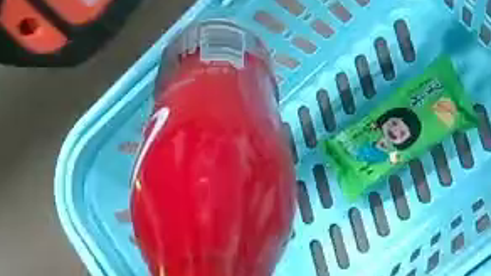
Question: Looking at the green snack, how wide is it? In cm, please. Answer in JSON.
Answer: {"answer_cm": 5.0}

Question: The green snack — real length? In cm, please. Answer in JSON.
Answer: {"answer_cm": 11.6}

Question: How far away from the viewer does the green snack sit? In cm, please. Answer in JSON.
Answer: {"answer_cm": 49.8}

